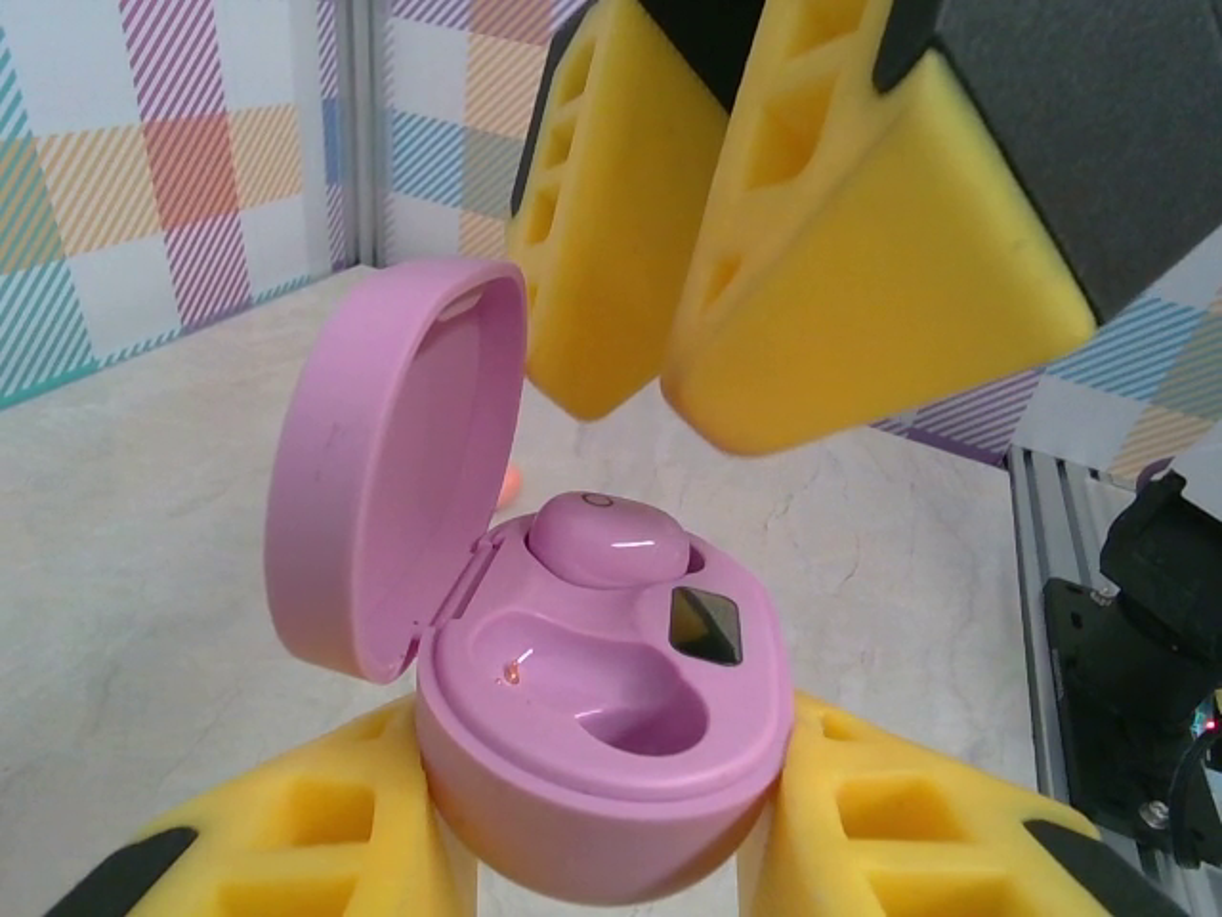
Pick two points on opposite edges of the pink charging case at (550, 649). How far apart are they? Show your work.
True span ~ 5.6 cm
Endpoints: (315, 347), (717, 864)
Span in the image = sqrt((717 - 315)**2 + (864 - 347)**2) = 655 px
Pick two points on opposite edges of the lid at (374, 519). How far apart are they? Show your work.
True span ~ 3.9 cm
Endpoints: (335, 669), (444, 261)
Span in the image = sqrt((444 - 335)**2 + (669 - 261)**2) = 422 px
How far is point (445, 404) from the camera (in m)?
0.091
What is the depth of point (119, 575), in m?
0.420
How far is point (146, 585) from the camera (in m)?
0.417
